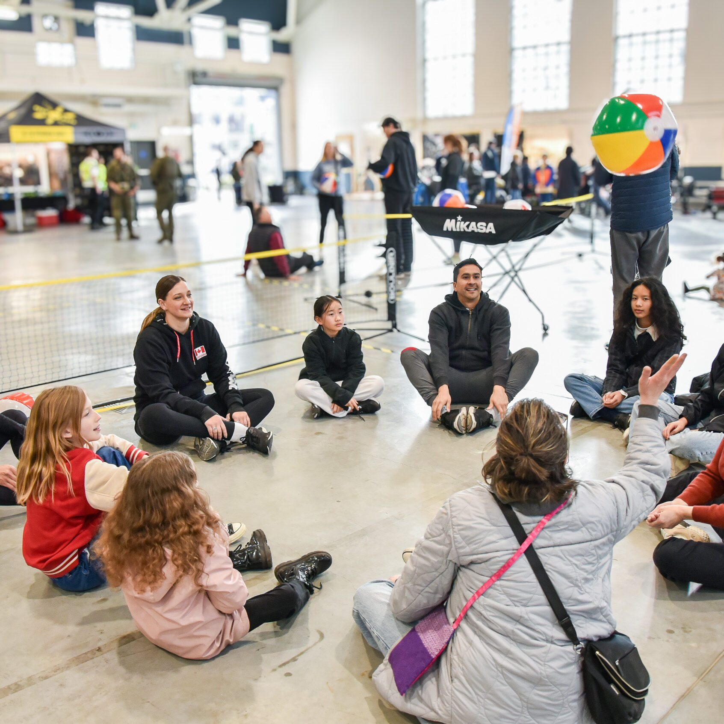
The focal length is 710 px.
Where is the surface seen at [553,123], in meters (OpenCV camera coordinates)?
(6.45, -8.04, 24.09)

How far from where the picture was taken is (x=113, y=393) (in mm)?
5629

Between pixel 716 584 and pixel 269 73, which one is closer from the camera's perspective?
pixel 716 584

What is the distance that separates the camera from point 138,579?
2350mm

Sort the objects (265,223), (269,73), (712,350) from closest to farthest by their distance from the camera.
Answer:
(712,350) → (265,223) → (269,73)

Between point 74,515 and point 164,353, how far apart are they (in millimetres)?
1573

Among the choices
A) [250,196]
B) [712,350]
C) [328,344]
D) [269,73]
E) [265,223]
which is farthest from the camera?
[269,73]

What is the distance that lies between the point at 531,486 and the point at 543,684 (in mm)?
553

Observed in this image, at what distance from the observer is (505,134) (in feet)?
47.8

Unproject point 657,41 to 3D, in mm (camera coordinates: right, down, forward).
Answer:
(9037, -9794, 21797)

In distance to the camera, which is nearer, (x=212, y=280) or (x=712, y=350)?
(x=712, y=350)

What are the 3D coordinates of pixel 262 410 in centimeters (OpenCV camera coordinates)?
(-65, 32, 469)

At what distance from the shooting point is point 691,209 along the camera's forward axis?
19.8 metres

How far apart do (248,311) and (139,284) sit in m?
2.77

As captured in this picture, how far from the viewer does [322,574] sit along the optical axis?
3.10 meters

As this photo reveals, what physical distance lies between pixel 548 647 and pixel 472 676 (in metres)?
0.23

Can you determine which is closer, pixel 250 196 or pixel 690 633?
pixel 690 633

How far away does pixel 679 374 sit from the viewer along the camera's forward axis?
17.9 feet

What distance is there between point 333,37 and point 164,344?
28758 mm

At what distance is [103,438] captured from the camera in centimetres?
344

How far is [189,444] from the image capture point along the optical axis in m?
4.50

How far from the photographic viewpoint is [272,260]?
33.9 ft

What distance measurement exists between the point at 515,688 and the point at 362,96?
29764mm
